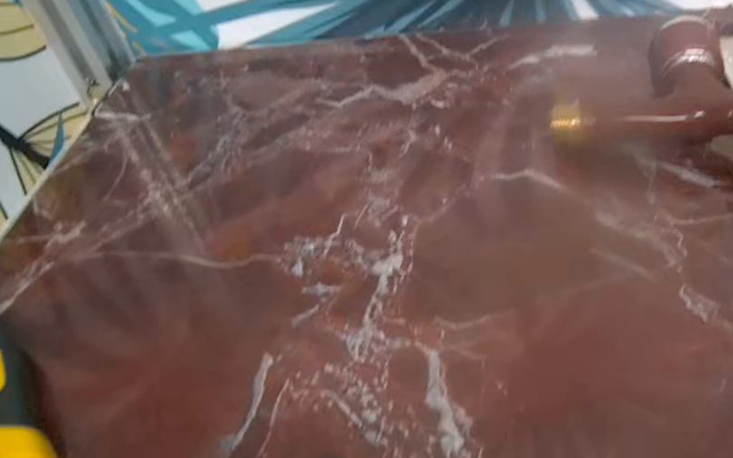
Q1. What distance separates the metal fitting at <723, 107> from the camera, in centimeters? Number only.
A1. 25.5

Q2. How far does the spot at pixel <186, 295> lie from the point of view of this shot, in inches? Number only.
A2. 11.5

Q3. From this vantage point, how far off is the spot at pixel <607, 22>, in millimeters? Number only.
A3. 368

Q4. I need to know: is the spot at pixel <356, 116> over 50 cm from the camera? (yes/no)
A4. No

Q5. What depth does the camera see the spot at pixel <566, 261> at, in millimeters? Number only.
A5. 250

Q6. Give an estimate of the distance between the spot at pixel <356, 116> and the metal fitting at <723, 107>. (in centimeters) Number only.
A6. 19.7

